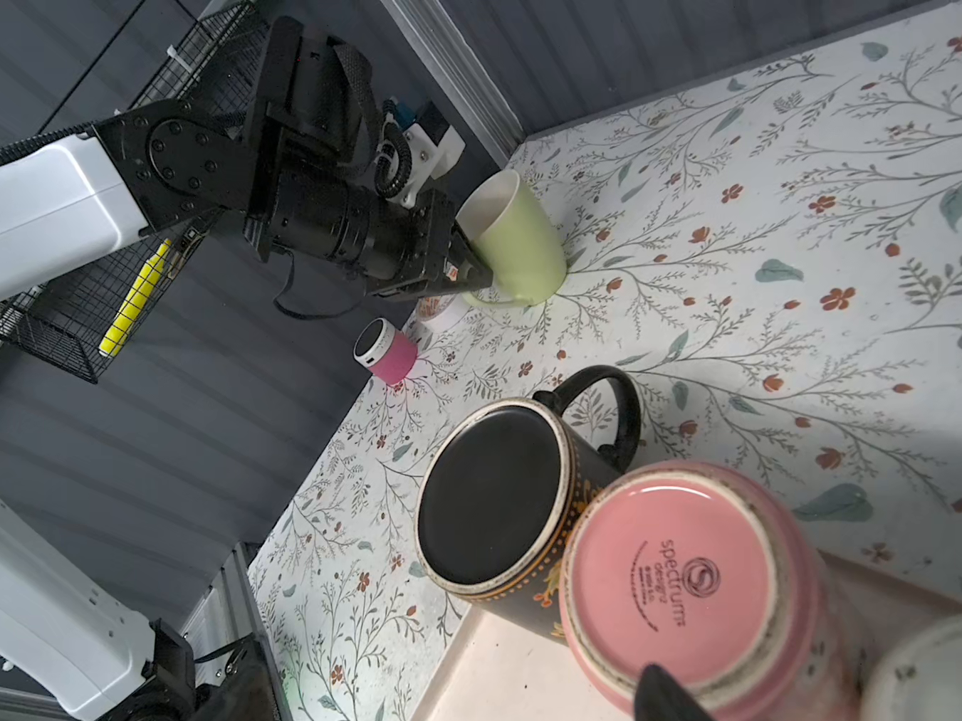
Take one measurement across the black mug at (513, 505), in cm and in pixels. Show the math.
Real size ≈ 12.2 cm
Opposite edges: (475, 604), (561, 384)
Size in pixels = sqrt((561 - 475)^2 + (604 - 384)^2) = 236 px
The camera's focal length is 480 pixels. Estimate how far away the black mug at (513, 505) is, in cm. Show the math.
Depth = focal length * real size / size in pixels = 480 * 12.2 / 236 = 24.8 cm
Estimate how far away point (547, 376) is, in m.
0.433
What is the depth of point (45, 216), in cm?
26.8
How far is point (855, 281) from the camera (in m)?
0.285
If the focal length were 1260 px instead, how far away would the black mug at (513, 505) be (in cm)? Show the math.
Depth = focal length * real size / size in pixels = 1260 * 12.2 / 236 = 65.1 cm
